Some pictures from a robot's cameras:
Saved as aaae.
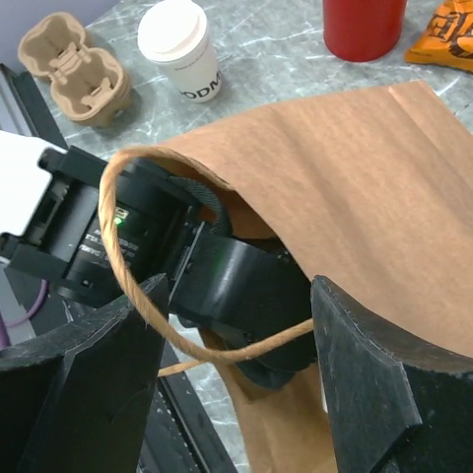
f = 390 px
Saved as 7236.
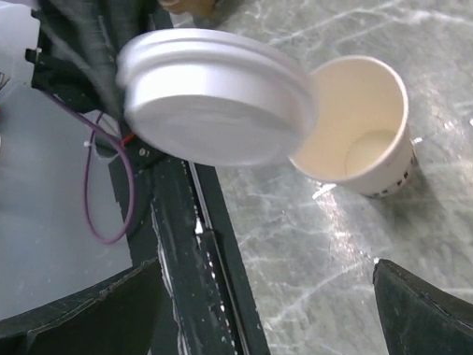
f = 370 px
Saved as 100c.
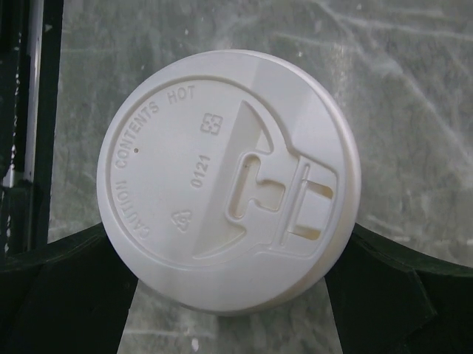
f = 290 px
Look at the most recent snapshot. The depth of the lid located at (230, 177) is 0.09 meters.
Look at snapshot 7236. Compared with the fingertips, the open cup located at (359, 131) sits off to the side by 0.08 meters to the right.
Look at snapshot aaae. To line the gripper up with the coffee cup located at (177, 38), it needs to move 0.09 meters to the left.
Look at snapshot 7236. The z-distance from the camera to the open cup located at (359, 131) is 0.34 meters.
